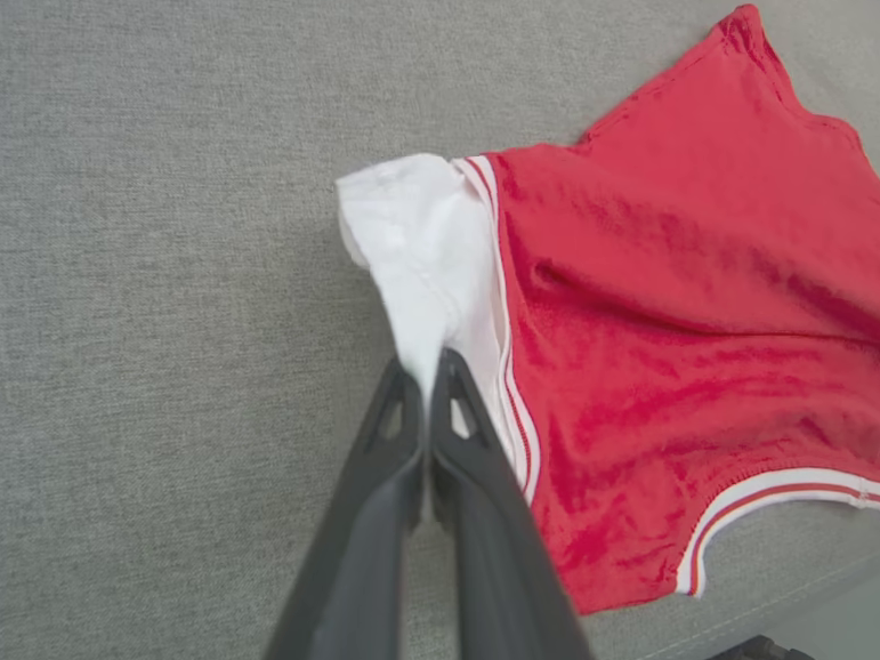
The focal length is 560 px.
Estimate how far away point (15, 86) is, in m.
0.186
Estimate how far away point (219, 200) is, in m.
0.198
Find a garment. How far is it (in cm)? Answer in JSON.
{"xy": [703, 300], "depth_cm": 24.6}
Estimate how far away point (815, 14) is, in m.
0.413
